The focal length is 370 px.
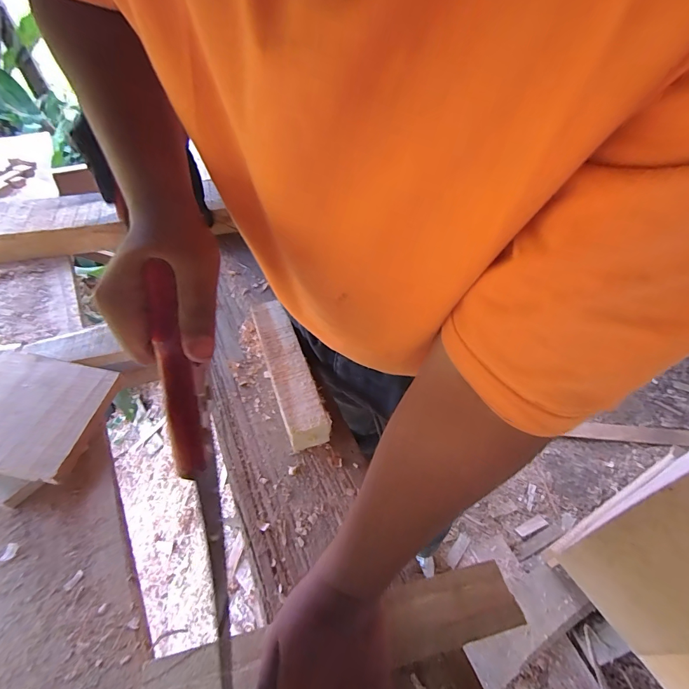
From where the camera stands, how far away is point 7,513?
1.288 ft

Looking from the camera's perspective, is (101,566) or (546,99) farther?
(101,566)

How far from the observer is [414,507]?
0.254 meters

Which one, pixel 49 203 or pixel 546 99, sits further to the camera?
pixel 49 203

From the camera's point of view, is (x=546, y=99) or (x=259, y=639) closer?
(x=546, y=99)

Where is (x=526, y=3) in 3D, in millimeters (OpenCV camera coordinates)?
(54, -101, 110)

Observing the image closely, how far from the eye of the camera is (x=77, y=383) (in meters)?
0.460

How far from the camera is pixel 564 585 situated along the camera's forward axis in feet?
2.860

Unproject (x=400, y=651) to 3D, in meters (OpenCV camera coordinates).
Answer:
(0.049, 0.266, 0.324)

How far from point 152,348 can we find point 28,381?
13.60 inches

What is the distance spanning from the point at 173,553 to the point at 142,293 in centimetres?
119.8

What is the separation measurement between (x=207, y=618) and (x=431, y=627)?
822 mm

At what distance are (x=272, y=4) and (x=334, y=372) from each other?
1.283 feet

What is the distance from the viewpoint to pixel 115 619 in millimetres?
343

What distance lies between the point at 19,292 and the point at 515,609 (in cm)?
82.8

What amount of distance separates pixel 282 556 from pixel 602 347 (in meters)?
0.353

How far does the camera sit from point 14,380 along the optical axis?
45.8cm

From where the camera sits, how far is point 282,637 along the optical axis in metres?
0.301

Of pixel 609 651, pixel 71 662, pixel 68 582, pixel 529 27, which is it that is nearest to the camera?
pixel 529 27

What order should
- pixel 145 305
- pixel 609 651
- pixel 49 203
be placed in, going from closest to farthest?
pixel 145 305 < pixel 49 203 < pixel 609 651

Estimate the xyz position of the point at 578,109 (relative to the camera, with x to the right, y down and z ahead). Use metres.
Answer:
(0.071, -0.072, 0.114)

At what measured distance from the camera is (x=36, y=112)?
2.050 meters

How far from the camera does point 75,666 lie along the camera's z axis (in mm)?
320
